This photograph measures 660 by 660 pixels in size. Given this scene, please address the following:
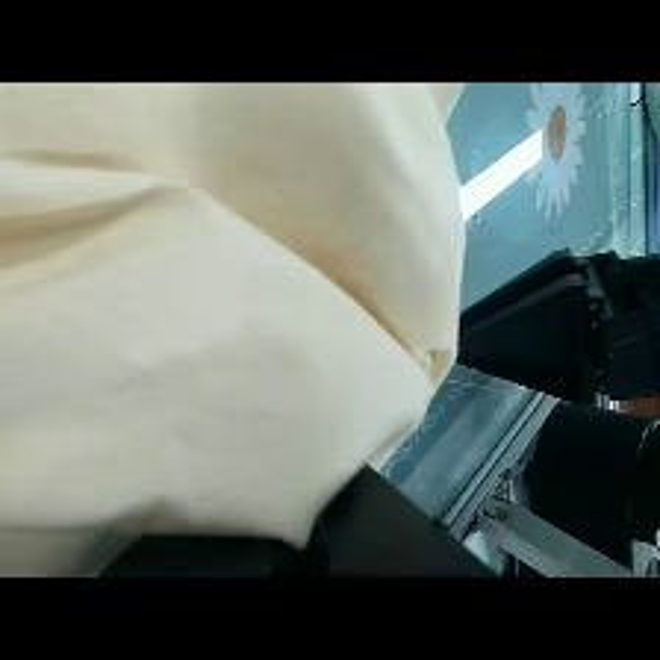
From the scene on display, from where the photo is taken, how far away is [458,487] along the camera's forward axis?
477mm

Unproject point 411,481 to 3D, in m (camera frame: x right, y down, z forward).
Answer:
(0.063, 0.085, 0.428)

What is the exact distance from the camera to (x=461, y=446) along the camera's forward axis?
1.557ft

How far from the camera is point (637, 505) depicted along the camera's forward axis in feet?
1.589

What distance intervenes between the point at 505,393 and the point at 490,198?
14.7 cm

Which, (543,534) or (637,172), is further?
(637,172)

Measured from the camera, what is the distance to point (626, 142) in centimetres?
65.8

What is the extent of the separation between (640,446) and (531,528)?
106 millimetres

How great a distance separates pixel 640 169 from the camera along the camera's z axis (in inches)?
27.66

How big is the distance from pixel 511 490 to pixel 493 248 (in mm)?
177

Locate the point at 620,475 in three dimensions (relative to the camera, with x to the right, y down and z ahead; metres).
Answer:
(0.220, 0.094, 0.497)

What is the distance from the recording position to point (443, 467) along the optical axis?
45.9 centimetres

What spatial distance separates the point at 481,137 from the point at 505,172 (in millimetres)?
43

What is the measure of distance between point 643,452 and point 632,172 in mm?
315

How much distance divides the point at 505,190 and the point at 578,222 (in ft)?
0.496

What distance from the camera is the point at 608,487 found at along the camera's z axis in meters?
0.499

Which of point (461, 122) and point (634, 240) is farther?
point (634, 240)

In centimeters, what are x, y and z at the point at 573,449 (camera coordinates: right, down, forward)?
(19.9, 8.1, 53.0)

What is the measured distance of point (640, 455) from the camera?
19.47 inches

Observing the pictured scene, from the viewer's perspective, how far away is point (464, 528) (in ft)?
1.551

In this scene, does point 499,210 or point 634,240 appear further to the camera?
point 634,240
